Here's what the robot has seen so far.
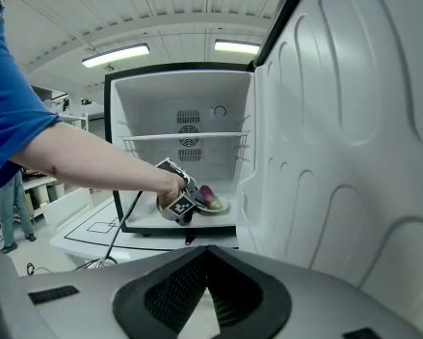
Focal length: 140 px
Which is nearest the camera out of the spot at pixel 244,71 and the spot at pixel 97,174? the spot at pixel 97,174
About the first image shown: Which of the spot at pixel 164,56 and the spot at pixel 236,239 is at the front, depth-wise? the spot at pixel 236,239
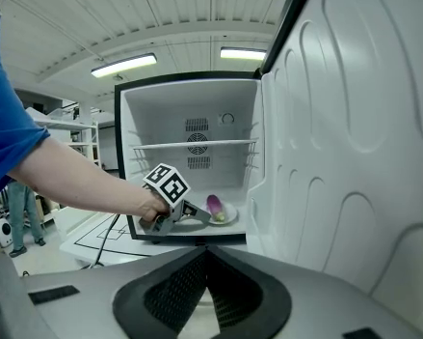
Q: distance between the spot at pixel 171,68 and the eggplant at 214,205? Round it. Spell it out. three hundred twenty-one centimetres
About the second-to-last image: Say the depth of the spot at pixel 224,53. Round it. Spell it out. two hundred forty-four centimetres
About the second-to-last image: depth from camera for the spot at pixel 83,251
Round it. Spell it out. thirty centimetres
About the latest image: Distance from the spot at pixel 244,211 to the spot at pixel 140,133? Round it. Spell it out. forty-three centimetres
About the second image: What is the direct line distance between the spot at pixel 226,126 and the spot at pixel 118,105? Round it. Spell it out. thirty-six centimetres
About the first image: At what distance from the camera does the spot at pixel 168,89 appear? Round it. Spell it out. thirty-nine centimetres
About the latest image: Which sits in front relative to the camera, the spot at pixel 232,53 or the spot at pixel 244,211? the spot at pixel 244,211
